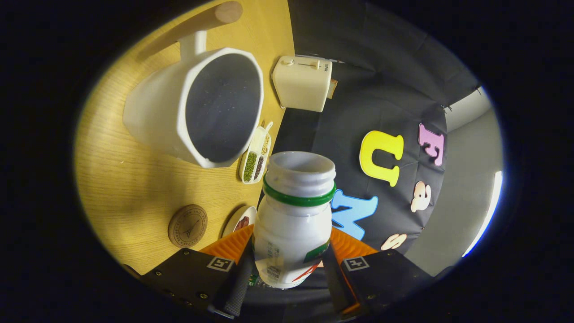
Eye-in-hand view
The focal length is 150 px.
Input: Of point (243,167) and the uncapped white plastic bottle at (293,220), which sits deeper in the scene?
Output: point (243,167)
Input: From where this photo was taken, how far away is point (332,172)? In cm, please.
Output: roughly 8.1 cm
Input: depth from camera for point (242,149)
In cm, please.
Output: roughly 11.8 cm
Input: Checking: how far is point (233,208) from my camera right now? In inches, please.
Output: roughly 14.7 in
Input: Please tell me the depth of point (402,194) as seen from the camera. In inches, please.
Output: roughly 28.7 in
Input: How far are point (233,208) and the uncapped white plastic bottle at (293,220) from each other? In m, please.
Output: roughly 0.346 m
